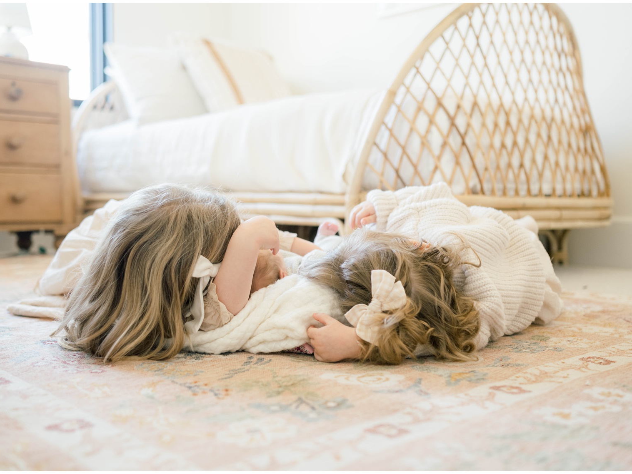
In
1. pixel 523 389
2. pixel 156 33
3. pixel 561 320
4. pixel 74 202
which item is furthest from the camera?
pixel 156 33

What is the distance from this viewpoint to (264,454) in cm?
45

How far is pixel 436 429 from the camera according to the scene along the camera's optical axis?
493mm

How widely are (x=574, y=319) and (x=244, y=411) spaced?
72 centimetres

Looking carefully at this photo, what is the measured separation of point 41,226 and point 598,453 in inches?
80.6

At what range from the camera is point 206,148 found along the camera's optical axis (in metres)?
1.78

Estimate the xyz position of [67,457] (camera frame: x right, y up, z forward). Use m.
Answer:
(-0.19, -0.17, 0.43)

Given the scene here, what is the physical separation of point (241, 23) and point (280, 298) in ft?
8.71

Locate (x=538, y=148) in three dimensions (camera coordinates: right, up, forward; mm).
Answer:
(638, 255, 1610)

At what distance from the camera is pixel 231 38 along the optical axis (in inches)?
123

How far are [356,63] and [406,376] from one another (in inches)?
85.0

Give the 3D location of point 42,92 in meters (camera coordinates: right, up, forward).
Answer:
(-1.00, 0.53, 2.03)

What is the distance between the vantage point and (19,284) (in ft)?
4.53

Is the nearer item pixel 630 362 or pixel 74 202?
pixel 630 362

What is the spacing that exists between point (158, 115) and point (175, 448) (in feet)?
6.28

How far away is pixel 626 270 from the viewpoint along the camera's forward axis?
1832 mm

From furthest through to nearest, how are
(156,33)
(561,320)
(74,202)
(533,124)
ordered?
(156,33) → (74,202) → (533,124) → (561,320)

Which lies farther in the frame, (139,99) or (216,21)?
(216,21)

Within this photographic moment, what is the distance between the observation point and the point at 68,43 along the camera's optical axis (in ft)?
8.36

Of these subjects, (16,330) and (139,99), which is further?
(139,99)

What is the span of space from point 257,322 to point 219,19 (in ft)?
8.83

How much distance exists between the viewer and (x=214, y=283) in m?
0.76

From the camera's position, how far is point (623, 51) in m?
1.85
